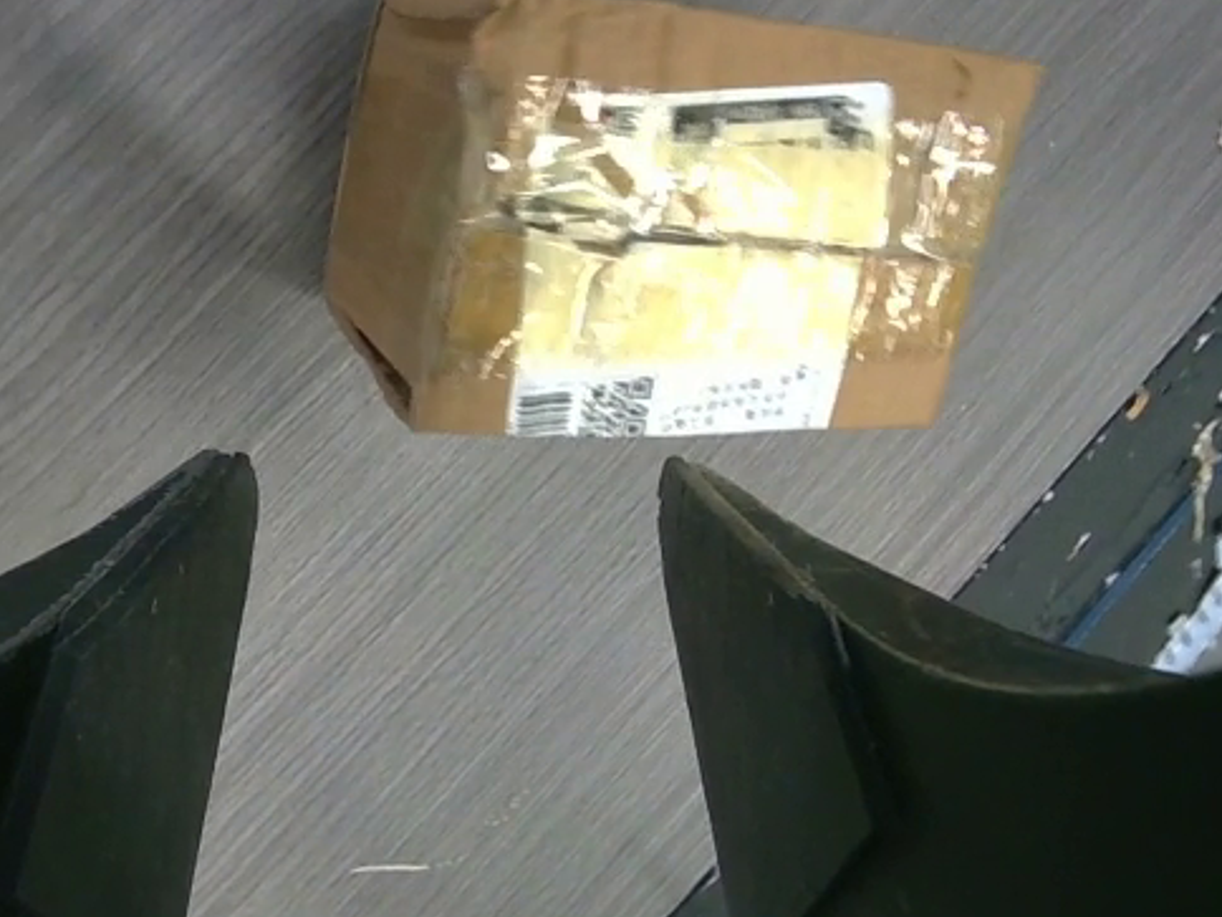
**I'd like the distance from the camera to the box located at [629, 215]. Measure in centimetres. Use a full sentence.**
The depth of the box located at [629, 215] is 17.0 centimetres.

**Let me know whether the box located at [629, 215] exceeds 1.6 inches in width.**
yep

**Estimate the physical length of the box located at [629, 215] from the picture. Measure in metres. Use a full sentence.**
Based on the photo, the length of the box located at [629, 215] is estimated at 0.140 metres.

